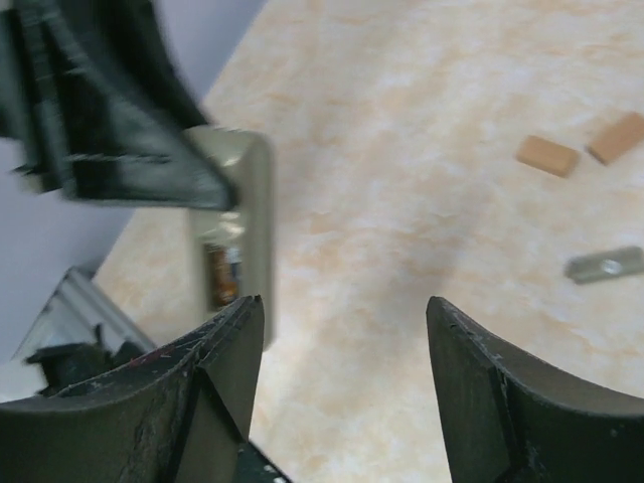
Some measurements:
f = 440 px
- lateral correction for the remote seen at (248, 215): Left by 0.049 metres.
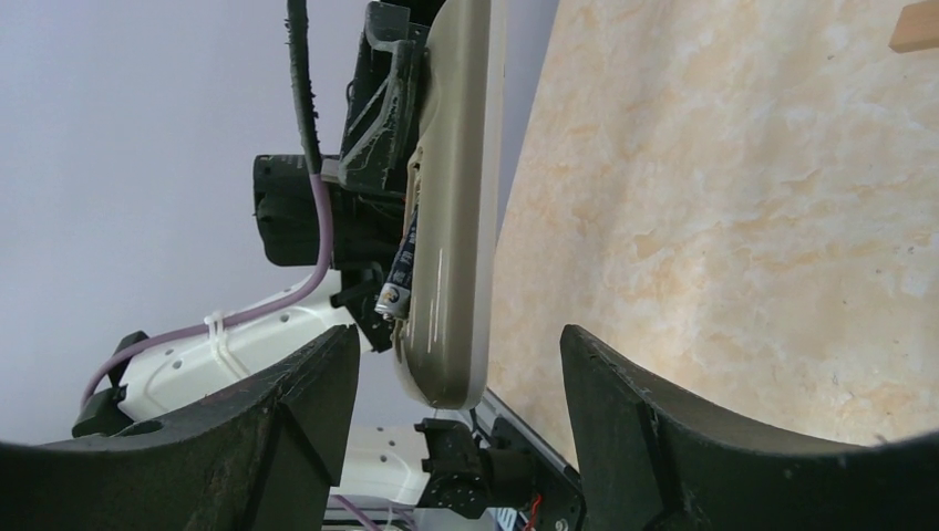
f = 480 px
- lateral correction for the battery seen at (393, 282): Left by 0.019 metres.
